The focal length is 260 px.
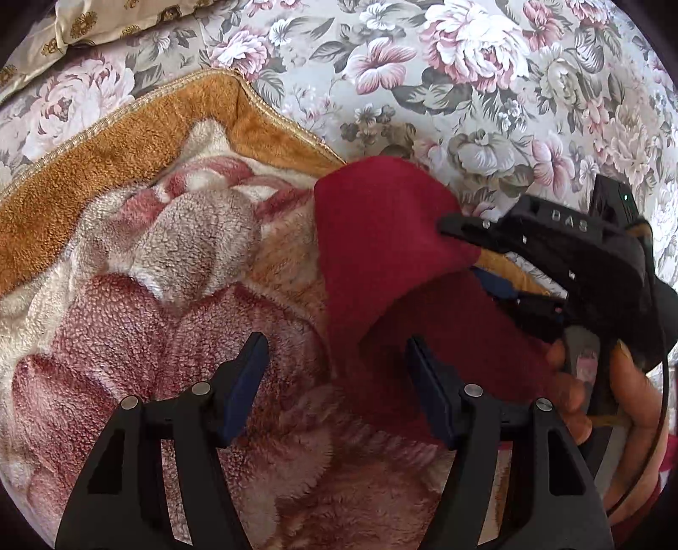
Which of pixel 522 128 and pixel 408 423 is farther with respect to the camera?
pixel 522 128

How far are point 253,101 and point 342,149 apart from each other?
11.1 centimetres

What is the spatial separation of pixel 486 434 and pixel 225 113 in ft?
0.97

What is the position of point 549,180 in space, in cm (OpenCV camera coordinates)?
(22.0, -10.0, 18.9)

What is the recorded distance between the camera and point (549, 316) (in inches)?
5.58

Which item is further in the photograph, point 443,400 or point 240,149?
point 240,149

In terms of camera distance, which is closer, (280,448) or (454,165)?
(280,448)

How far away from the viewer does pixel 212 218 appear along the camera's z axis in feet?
0.46

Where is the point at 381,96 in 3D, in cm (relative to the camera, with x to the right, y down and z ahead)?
(4.3, -16.9, 20.0)

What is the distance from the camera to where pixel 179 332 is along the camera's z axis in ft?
0.36

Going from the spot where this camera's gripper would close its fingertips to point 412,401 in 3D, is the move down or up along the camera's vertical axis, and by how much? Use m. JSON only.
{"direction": "down", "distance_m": 0.026}

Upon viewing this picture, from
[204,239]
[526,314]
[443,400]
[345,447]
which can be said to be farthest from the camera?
[526,314]

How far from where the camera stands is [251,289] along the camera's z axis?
5.46 inches

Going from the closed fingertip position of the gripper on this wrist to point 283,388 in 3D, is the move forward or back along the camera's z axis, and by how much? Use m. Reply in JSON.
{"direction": "back", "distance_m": 0.020}

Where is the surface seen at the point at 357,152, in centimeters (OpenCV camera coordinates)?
(2.2, -12.6, 24.3)

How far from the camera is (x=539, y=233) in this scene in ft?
0.33

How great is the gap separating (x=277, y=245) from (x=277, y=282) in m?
0.03

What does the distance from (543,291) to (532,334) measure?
0.14 m

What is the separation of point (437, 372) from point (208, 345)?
10.2cm

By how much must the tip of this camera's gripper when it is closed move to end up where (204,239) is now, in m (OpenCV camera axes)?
(-0.074, -0.056, 0.004)

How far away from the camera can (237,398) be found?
76 millimetres

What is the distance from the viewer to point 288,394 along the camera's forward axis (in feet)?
0.36

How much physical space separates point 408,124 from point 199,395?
0.837ft

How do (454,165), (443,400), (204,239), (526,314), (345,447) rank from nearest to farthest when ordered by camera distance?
(443,400)
(345,447)
(204,239)
(526,314)
(454,165)

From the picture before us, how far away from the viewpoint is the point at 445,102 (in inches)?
7.38

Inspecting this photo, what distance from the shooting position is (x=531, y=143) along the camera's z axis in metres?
0.18

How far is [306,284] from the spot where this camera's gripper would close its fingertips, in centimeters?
4.0
